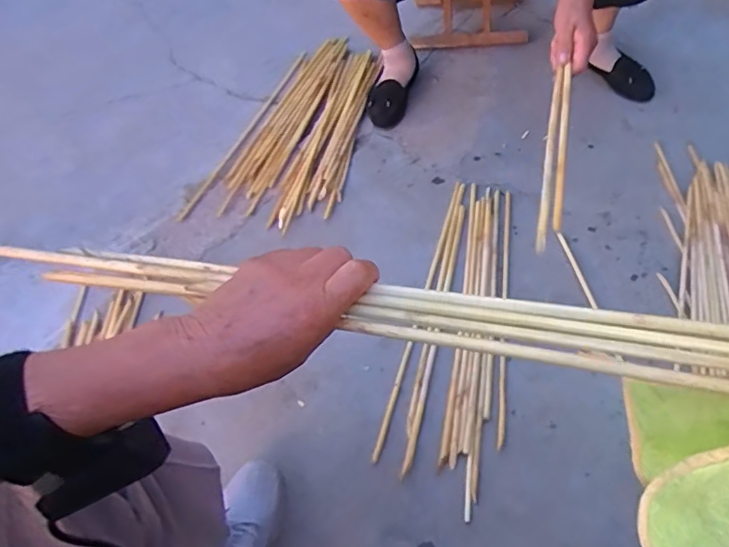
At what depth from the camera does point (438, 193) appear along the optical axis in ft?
3.41

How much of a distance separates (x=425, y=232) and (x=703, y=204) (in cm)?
48.3

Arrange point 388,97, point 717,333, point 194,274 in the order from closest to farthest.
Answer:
point 717,333
point 194,274
point 388,97

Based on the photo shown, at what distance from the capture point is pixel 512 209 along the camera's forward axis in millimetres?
976

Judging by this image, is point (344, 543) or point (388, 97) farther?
point (388, 97)

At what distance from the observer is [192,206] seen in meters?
1.14

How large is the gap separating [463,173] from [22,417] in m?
0.86

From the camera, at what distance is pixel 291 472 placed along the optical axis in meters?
0.80

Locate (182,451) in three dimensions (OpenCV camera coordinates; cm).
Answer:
(-19.1, 18.9, 65.7)

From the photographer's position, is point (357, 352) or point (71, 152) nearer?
point (357, 352)

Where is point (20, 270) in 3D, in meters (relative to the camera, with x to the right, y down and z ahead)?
(-0.600, -0.011, 1.091)

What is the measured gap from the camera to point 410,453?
30.67 inches

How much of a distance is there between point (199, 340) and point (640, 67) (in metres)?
1.11

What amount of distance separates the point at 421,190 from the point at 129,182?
61.0cm

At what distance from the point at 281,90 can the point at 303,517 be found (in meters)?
0.90

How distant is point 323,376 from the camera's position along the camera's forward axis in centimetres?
86.4

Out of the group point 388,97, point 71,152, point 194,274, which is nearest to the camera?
point 194,274

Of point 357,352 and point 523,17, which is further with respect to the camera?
point 523,17

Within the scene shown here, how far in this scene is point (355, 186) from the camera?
1082 millimetres

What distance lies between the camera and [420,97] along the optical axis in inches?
47.14

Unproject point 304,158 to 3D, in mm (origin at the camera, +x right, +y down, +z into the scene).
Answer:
(-118, -236, 1142)

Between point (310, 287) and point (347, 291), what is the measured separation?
0.077ft

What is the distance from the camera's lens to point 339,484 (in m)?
0.78
